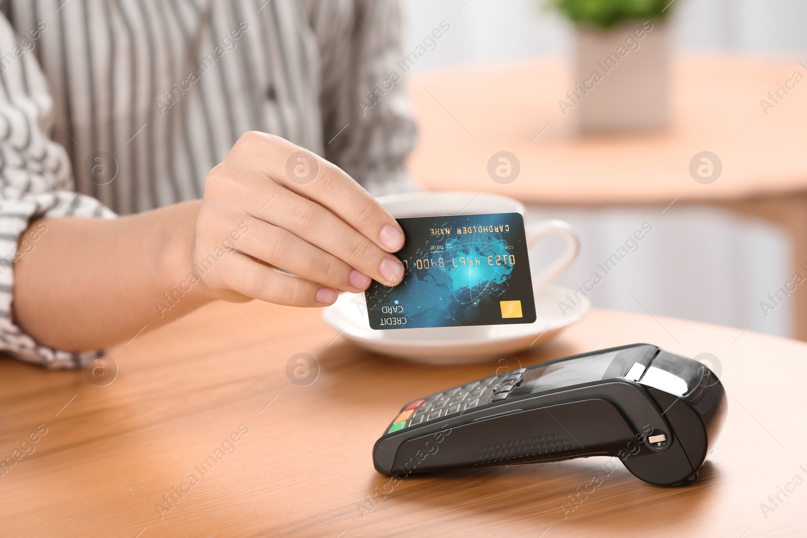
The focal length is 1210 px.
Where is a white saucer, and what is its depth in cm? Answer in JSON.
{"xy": [453, 336], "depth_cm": 69.9}
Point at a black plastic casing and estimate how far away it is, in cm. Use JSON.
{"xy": [579, 423], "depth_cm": 55.4}
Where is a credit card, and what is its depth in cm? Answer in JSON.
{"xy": [458, 274], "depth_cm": 60.8}
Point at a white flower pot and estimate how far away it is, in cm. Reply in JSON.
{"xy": [620, 79], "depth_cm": 126.3}
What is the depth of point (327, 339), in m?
0.74
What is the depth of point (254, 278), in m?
0.64
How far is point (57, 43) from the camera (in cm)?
88.3
